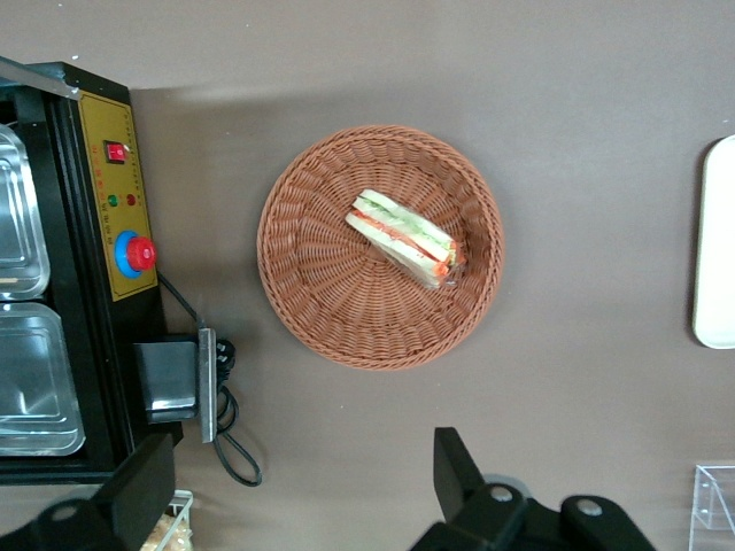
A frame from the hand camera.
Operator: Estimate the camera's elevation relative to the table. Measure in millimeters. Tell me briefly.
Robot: It's 579 mm up.
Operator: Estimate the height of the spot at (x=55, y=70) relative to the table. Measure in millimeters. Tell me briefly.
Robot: Its height is 144 mm.
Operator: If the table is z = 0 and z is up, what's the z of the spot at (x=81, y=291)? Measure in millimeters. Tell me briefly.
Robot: Its height is 140 mm.
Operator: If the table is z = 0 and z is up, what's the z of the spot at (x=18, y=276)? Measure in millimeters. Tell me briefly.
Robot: It's 136 mm up.
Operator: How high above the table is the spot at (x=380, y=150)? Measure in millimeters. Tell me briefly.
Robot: Its height is 33 mm.
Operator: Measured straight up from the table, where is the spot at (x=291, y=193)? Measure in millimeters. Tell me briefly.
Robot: It's 40 mm up.
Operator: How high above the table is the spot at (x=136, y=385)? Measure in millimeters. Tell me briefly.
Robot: Its height is 88 mm.
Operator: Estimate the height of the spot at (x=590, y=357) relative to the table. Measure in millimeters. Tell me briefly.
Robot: Its height is 0 mm.
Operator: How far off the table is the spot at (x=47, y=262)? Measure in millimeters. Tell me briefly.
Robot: It's 135 mm up.
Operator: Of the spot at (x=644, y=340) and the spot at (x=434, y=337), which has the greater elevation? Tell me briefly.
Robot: The spot at (x=434, y=337) is higher.
